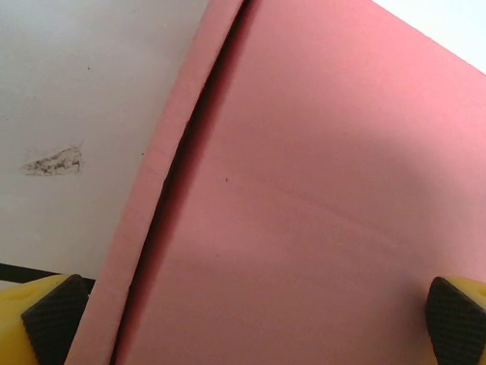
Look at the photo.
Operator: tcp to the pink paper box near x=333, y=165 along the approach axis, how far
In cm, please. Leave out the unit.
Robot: 1.7
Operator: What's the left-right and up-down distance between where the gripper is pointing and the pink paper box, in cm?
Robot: right by 1.9, up by 2.7
